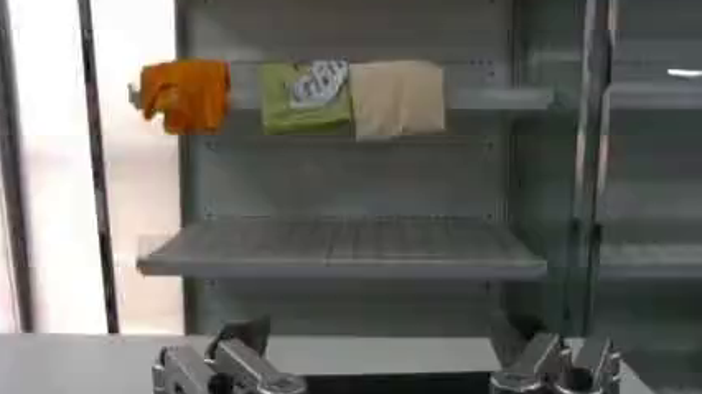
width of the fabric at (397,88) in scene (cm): 18.3
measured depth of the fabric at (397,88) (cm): 112.7
